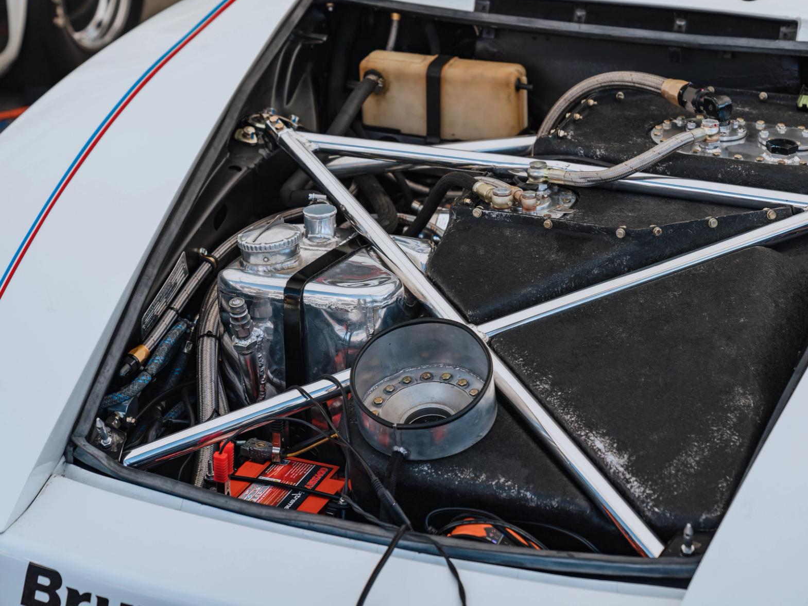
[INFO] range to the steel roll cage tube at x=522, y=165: 207 cm
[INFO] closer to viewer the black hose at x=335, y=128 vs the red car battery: the red car battery
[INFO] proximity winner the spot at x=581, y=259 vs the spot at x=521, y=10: the spot at x=581, y=259
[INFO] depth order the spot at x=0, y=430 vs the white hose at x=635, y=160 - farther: the white hose at x=635, y=160
